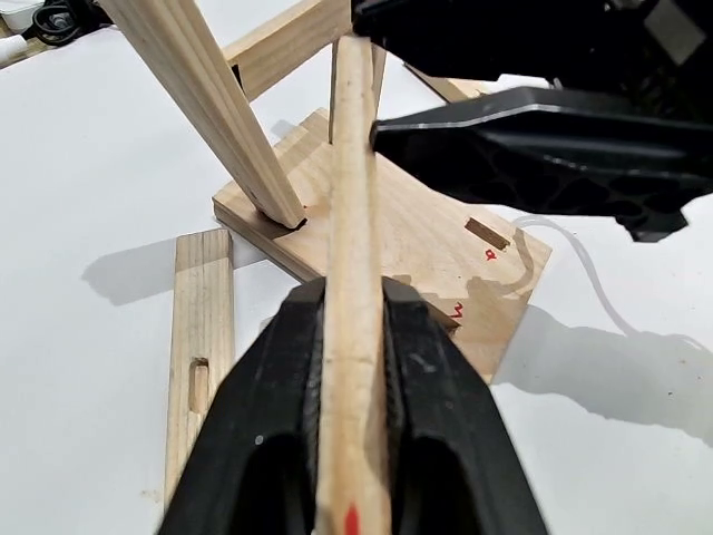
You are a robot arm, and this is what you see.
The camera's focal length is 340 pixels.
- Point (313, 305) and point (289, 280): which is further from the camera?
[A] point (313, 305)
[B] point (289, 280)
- [B]
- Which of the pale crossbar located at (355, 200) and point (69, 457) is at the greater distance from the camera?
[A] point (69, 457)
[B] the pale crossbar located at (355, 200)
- [A]
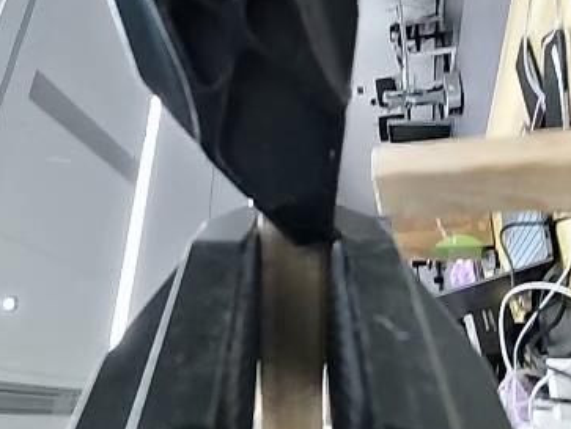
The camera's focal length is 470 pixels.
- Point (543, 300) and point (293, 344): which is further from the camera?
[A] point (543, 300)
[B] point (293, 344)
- [A]
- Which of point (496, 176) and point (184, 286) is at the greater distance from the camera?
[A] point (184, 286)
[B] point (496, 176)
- [B]
